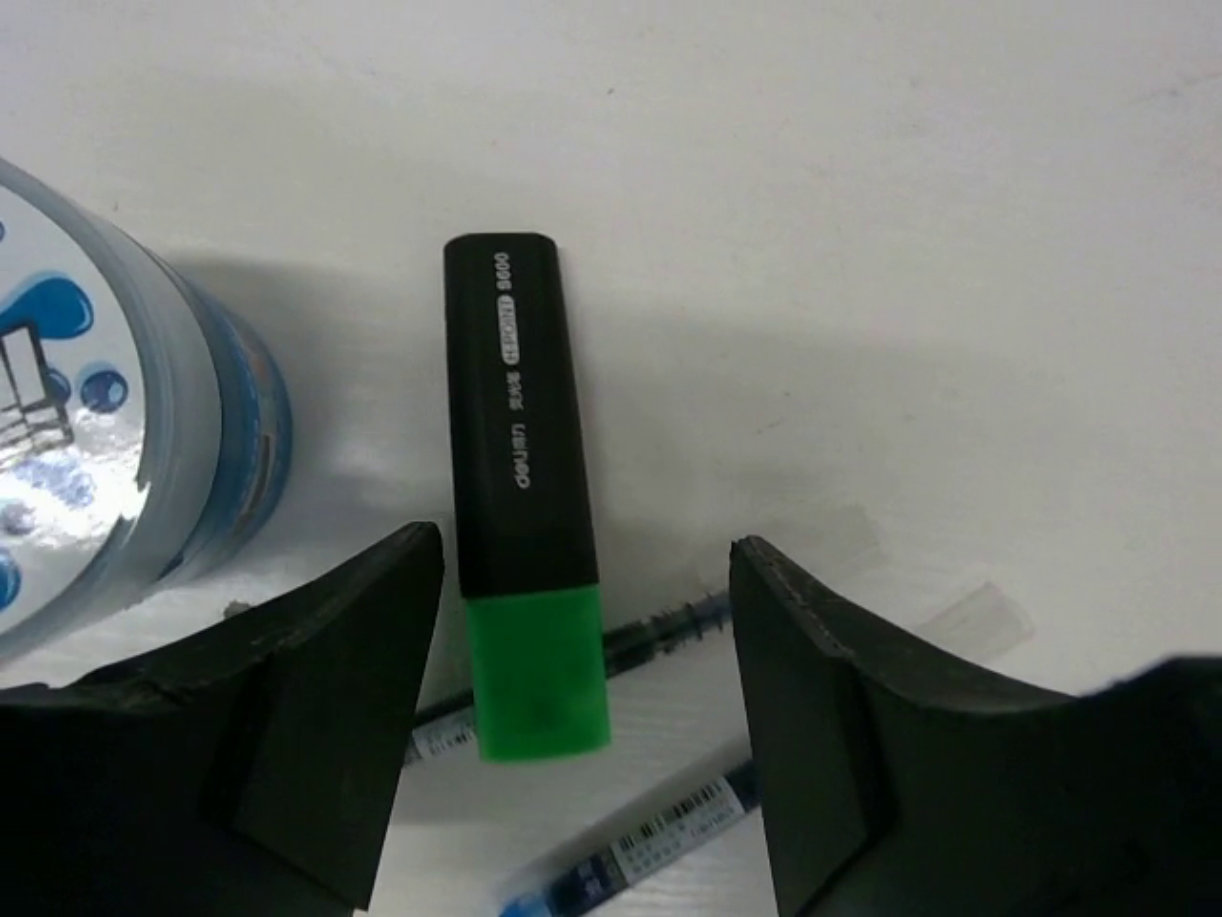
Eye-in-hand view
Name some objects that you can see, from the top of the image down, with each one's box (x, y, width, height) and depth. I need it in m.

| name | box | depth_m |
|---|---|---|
| white and blue container | [0, 160, 292, 501] | 0.087 |
| black and green highlighter | [445, 233, 166, 527] | 0.144 |
| blue pen | [500, 760, 260, 157] | 0.167 |

